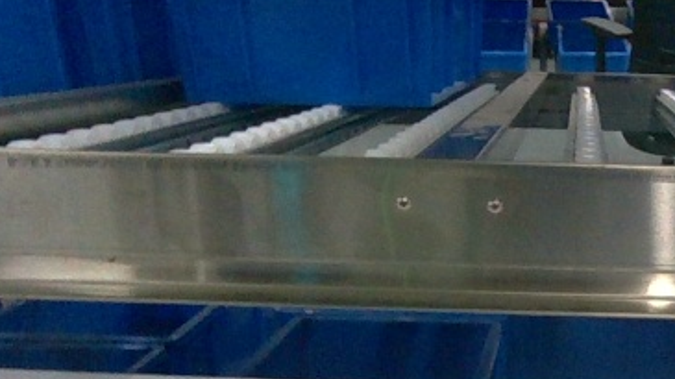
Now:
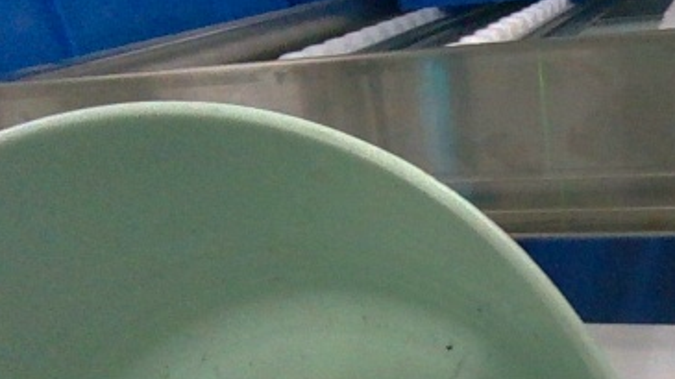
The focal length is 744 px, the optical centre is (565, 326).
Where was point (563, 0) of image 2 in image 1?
[335, 110]
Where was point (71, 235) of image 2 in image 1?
out of view
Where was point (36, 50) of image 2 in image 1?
out of view
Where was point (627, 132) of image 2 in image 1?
[301, 230]
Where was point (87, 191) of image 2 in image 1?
out of view
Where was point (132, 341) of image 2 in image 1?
out of view
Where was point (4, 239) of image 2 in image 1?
out of view
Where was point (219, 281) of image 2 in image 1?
out of view
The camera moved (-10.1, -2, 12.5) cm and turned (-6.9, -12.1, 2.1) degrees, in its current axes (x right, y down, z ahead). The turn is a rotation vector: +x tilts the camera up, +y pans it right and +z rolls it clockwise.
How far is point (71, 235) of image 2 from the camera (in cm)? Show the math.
Match in image 1: out of view, so can't triangulate
Depth ≈ 9.6 cm
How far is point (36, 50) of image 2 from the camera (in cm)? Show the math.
Match in image 1: out of view, so can't triangulate
Depth ≈ 52.1 cm
